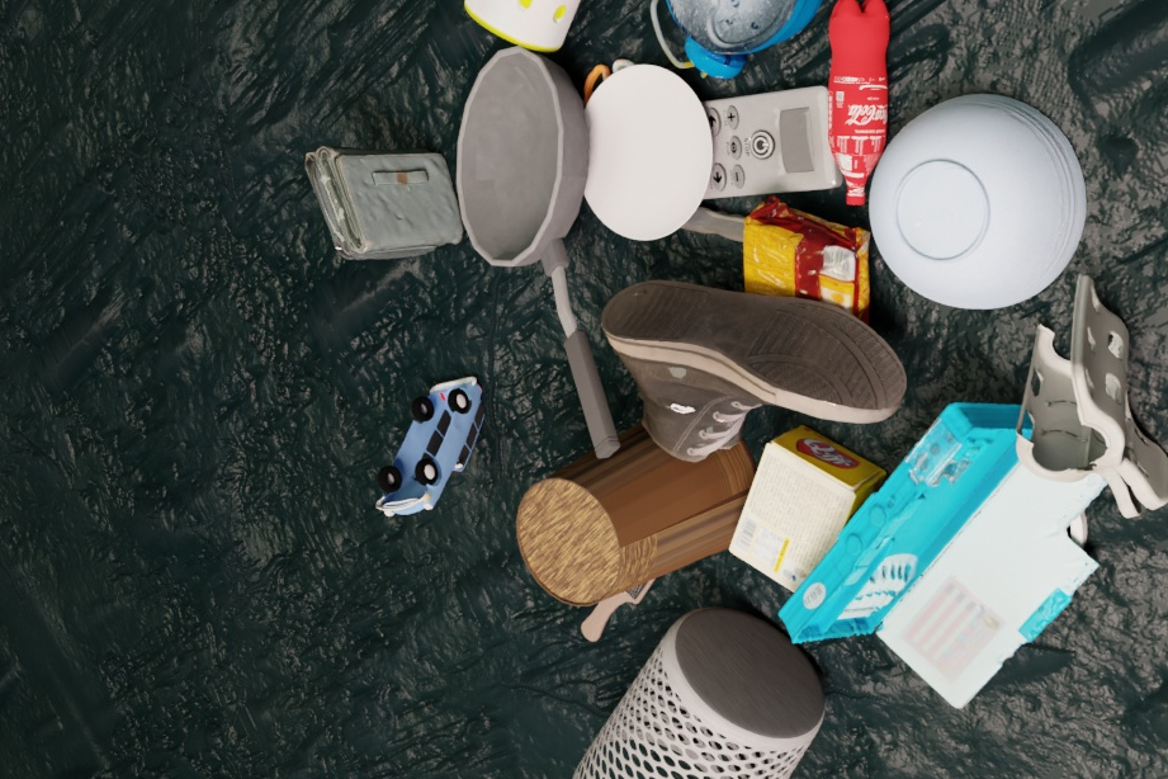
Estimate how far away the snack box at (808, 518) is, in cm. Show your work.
Edge pixels: (837, 443), (753, 569)
Physical span ≈ 11.8 cm
Apparent span = √((837 − 753)² + (569 − 443)²) = 151 px
Focal length ≈ 1160 px
Distance from the camera = focal length × physical span / apparent span = 1160 × 11.8 / 151 = 90.6 cm
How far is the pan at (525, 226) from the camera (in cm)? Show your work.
Edge pixels: (556, 64), (595, 454)
Physical span ≈ 31.4 cm
Apparent span = √((595 − 556)² + (454 − 64)²) = 392 px
Distance from the camera = focal length × physical span / apparent span = 1160 × 31.4 / 392 = 92.9 cm
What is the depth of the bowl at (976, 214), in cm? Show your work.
Edge pixels: (867, 201), (1086, 201)
Physical span ≈ 14.8 cm
Apparent span = 1086 − 867 = 219 px
Distance from the camera = focal length × physical span / apparent span = 1160 × 14.8 / 219 = 78.4 cm
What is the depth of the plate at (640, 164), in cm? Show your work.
Edge pixels: (648, 64), (648, 241)
Physical span ≈ 14.0 cm
Apparent span = 241 − 64 = 177 px
Distance from the camera = focal length × physical span / apparent span = 1160 × 14.0 / 177 = 91.8 cm
